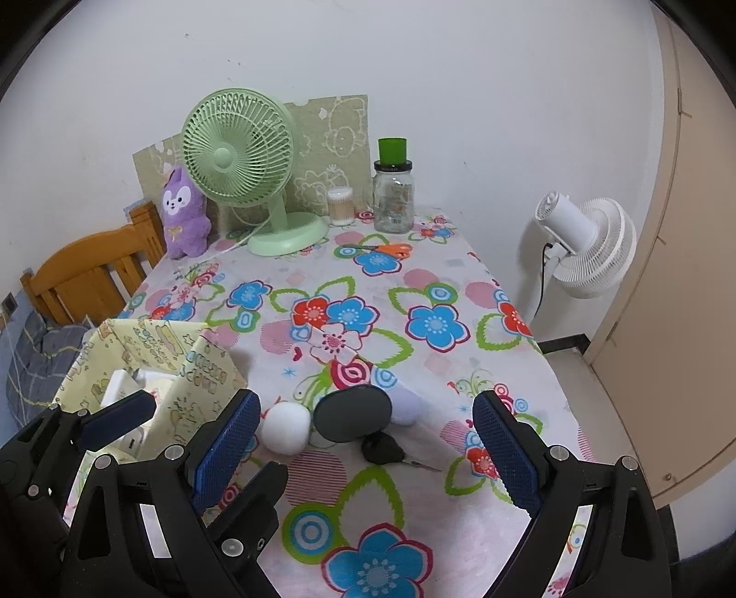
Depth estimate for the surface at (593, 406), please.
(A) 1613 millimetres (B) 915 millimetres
B
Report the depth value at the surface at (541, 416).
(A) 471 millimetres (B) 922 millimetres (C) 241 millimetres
C
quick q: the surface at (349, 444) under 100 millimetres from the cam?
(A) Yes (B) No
B
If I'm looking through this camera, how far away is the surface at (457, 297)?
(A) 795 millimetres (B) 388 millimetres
B
